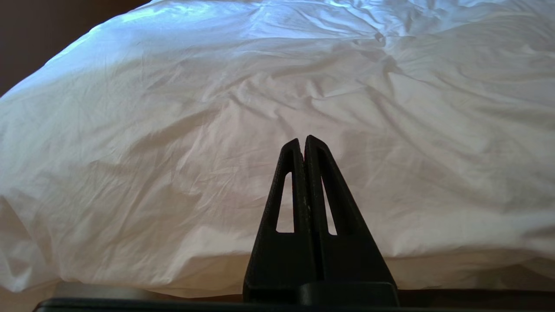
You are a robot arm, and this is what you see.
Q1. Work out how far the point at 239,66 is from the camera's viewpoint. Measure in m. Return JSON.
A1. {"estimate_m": 0.475}

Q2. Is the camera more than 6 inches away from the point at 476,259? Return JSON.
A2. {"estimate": true}

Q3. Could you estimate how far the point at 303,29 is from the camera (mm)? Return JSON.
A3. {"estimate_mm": 660}

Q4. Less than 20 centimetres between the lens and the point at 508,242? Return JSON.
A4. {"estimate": false}

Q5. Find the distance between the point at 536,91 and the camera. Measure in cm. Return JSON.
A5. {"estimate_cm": 35.7}

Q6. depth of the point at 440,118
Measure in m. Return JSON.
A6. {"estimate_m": 0.355}

